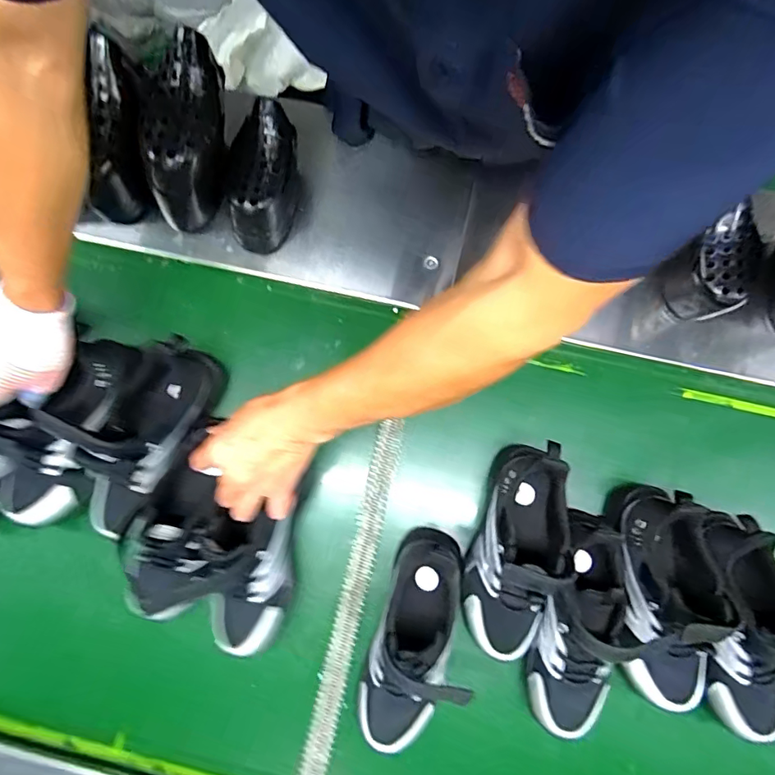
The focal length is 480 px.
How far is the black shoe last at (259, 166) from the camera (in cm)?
54.7
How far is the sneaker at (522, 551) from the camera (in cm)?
49.3
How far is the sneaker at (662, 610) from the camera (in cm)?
47.9
